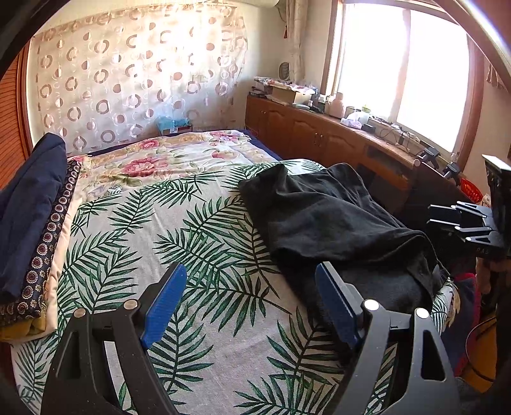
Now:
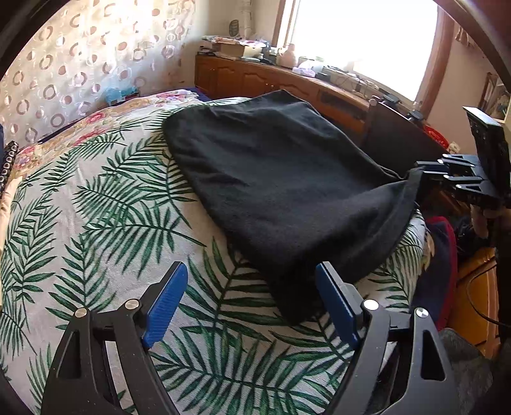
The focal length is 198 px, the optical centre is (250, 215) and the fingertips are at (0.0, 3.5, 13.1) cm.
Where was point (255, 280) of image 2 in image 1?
[326, 341]
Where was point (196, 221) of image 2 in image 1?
[283, 292]
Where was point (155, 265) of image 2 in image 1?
[249, 326]
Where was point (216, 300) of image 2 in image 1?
[298, 355]
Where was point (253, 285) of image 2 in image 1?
[324, 345]
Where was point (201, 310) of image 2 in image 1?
[286, 362]
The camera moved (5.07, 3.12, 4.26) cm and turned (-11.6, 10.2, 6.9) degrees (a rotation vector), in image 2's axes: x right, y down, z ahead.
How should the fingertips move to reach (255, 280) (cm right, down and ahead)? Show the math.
Same point in image 1: (326, 341)
Lens distortion: too large to triangulate
Depth ≈ 13.8 cm
Right of the camera ≈ 0.3 cm
Down from the camera ≈ 4.7 cm
From the fingertips = (right, down, depth) - fingertips = (0.3, 4.7, 13.8) - (0.0, 3.5, 13.1) = (0.3, 1.2, 0.7) cm
Would closing now pinch that exact spot? maybe
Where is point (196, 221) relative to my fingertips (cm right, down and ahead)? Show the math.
Same point in image 1: (283, 292)
Lens distortion: too large to triangulate
Depth ≈ 16.4 cm
Right of the camera = (x - centre x) * depth / focal length = (196 - 250) * 16.4 / 198 = -4.5 cm
Down from the camera = (y - centre y) * depth / focal length = (221 - 215) * 16.4 / 198 = 0.5 cm
From the fingertips = (right, down, depth) - fingertips = (-4.5, 0.5, 16.4) - (0.0, 3.5, 13.1) = (-4.5, -3.0, 3.3) cm
Would closing now pinch that exact spot? no
